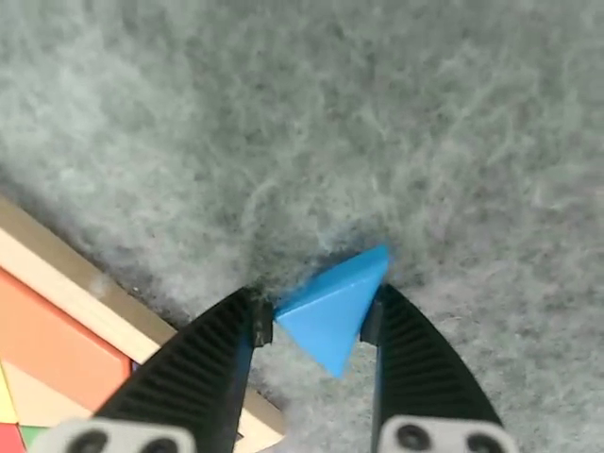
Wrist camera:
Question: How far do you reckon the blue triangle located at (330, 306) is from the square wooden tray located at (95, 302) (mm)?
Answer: 60 millimetres

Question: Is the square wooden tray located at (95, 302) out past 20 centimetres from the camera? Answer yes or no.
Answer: no

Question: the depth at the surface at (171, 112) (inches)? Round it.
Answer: 4 inches

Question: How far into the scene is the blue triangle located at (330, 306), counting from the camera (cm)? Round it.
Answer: 11 centimetres

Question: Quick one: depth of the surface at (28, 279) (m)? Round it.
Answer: 0.10 metres

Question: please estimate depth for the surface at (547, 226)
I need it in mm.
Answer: 108 millimetres

